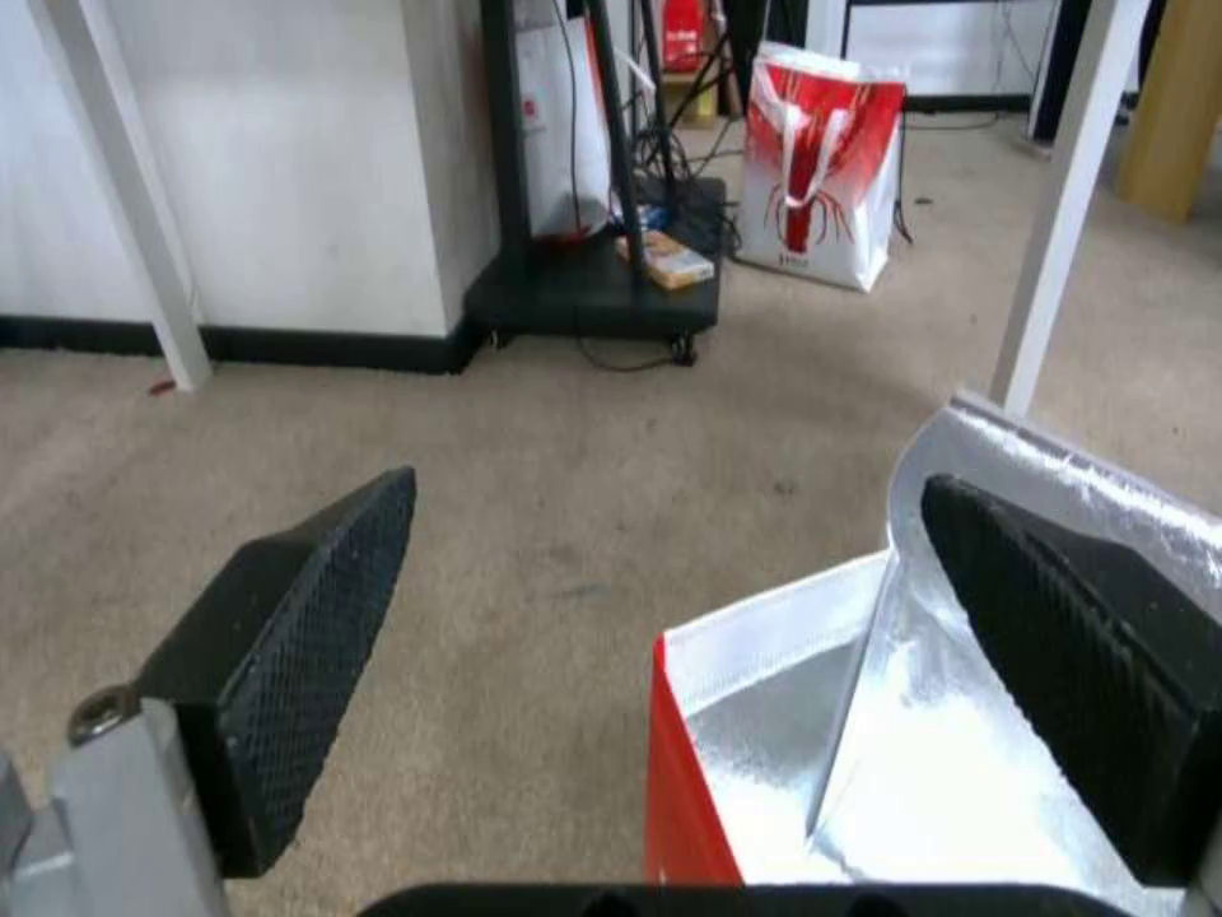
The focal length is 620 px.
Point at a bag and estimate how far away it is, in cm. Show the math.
Location: (821, 161)
Edges: (745, 159), (896, 174)
Span in the image = √((896 − 745)² + (174 − 159)²) = 152 px
Actual span ≈ 28.3 cm
Distance = focal length × actual span ÷ span in the image = 620 × 28.3 ÷ 152 = 115.4 cm
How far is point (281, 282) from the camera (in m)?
0.987
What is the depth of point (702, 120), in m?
2.390
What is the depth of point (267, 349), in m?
1.036
